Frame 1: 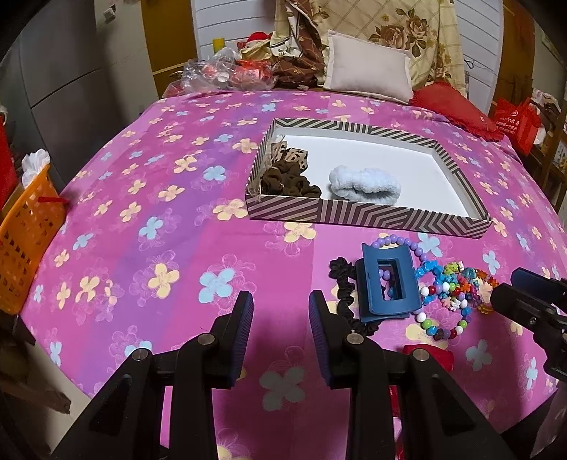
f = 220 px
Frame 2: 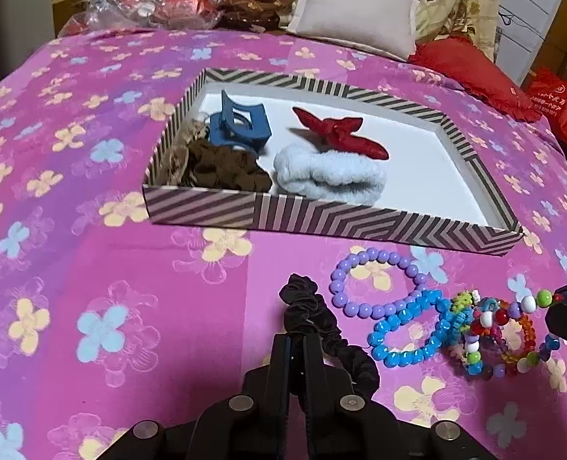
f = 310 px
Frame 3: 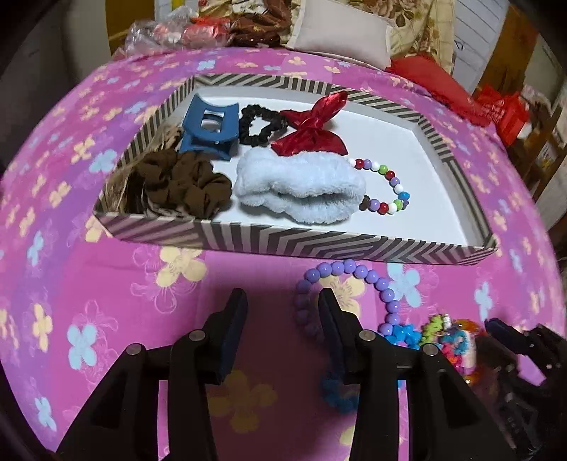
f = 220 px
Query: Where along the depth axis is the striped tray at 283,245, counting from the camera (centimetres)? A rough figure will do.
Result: 13 cm
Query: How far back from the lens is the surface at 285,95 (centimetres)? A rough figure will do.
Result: 24 cm
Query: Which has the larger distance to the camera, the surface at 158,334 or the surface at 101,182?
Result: the surface at 101,182
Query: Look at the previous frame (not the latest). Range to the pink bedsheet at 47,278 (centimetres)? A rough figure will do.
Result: 17 cm
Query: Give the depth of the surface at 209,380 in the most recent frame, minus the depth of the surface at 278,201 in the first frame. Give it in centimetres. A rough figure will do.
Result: -17 cm
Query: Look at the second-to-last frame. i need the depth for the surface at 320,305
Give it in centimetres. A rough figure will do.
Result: 14 cm
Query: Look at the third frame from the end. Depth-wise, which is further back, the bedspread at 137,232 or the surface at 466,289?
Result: the bedspread at 137,232
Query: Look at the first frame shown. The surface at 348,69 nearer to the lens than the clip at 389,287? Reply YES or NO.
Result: NO
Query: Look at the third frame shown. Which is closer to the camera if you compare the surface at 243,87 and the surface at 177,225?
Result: the surface at 177,225
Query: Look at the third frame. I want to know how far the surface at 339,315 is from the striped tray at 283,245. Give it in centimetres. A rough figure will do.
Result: 5 cm
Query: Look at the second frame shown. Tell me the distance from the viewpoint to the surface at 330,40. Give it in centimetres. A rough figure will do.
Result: 79 cm
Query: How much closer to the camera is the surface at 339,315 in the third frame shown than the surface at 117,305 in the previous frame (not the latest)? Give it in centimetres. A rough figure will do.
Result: 8 cm
